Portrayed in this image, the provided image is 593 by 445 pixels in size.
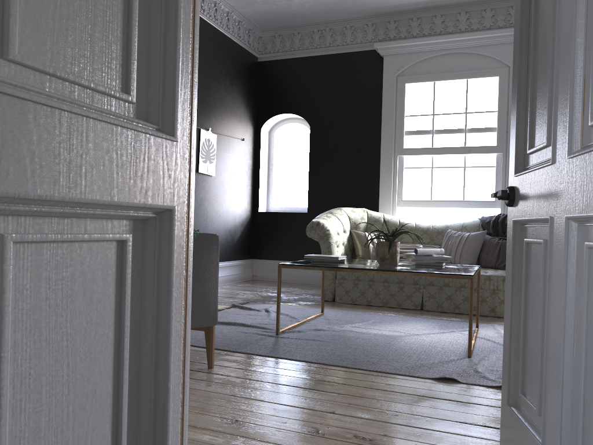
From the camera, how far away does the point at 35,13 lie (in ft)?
2.99

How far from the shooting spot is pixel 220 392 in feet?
8.54

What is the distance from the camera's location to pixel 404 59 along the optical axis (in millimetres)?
7146

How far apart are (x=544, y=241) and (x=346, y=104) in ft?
20.6

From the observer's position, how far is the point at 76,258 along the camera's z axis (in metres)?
1.02

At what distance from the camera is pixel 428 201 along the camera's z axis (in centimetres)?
710

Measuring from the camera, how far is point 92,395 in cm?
107

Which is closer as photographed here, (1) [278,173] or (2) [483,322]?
(2) [483,322]

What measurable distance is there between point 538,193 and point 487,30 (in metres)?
6.05

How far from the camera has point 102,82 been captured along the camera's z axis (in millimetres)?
1066

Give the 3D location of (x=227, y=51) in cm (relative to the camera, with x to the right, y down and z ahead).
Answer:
(-97, -257, 727)

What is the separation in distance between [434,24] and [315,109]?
203 centimetres

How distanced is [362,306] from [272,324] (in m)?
1.58

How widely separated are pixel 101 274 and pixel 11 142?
1.14 ft

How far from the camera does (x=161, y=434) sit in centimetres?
123

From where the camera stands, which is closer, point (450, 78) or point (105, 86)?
point (105, 86)

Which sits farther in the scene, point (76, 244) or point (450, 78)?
point (450, 78)

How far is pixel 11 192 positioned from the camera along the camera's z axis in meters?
0.82

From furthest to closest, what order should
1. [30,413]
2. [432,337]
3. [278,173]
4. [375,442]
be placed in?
[278,173]
[432,337]
[375,442]
[30,413]

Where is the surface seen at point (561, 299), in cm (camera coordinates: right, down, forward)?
(74, 19, 144)

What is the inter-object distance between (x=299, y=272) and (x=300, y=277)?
0.08 meters

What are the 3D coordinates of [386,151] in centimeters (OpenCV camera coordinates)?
(127, -114, 723)

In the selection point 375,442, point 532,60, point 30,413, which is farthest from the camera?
point 375,442
